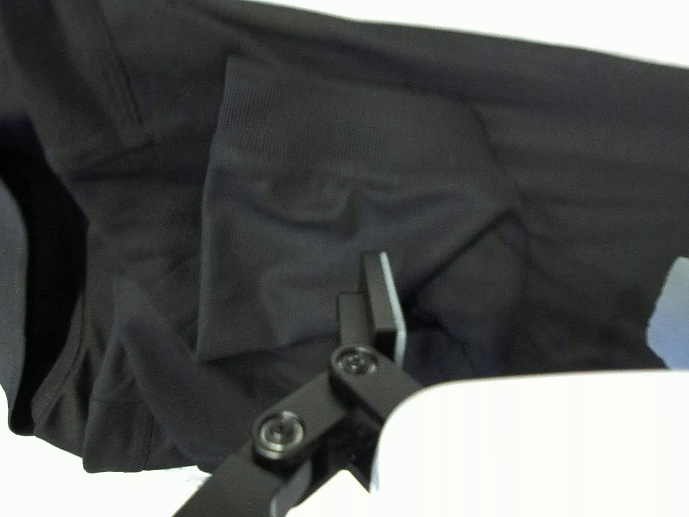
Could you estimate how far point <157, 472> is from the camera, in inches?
Its depth is about 12.6 inches.
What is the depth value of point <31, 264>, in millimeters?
About 218 millimeters from the camera.
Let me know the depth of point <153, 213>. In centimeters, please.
Close to 19.8 centimeters.
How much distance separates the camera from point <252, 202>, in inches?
The depth is 7.7 inches.
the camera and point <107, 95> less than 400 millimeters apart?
yes
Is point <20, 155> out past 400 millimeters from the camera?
no
